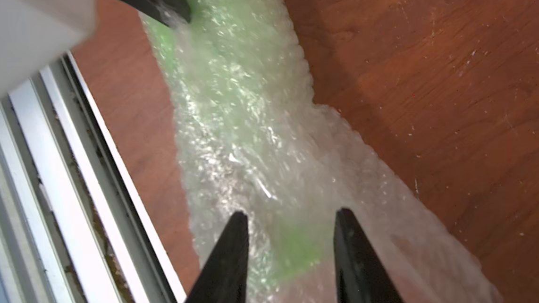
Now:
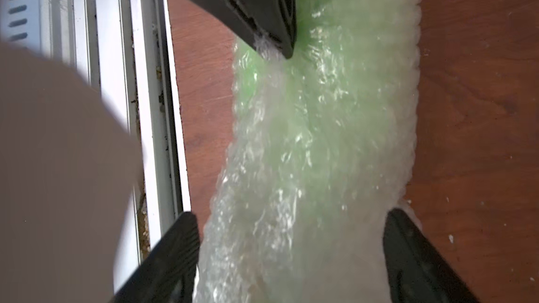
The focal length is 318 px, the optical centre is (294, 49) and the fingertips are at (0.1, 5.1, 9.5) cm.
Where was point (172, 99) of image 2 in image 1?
[108, 146]
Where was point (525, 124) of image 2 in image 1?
[367, 36]
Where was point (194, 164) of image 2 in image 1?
[143, 185]
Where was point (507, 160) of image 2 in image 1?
[366, 64]
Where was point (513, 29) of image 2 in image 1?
out of view
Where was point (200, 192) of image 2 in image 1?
[157, 205]
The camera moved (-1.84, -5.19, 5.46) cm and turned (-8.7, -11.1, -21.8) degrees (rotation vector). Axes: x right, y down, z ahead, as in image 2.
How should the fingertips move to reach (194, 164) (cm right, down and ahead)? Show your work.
In image 1: (143, 185)
Lens distortion: small
With the camera's turn undone = (143, 185) rotated by (8.7, 11.1, 21.8) degrees = (190, 77)
Disparity in y = 77 - 164 = -87 px
Pixels from centre = 77 - 49 = 28 px
Depth = (focal length * move down - pixels from centre * move ahead) / disparity = (318 * (-5.19) - 28 * 5.46) / (-87) = (-1650.42 - 152.88) / (-87) = -1803.3 / (-87) = 20.7 cm
Right of the camera ≈ -6.5 cm
Down from the camera ≈ 7.0 cm
From the fingertips = (right, down, depth) - fingertips = (-6.5, 7.0, 20.7) - (0.1, 5.1, 9.5) = (-6.6, 1.9, 11.2) cm
Between the fingers? no
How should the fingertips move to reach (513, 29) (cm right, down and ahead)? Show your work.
In image 1: out of view, so can't triangulate
Depth by eye ≈ 17.7 cm
Right of the camera ≈ 12.3 cm
Down from the camera ≈ -1.0 cm
From the fingertips = (right, down, depth) - fingertips = (12.3, -1.0, 17.7) - (0.1, 5.1, 9.5) = (12.2, -6.1, 8.2) cm
Between the fingers? no
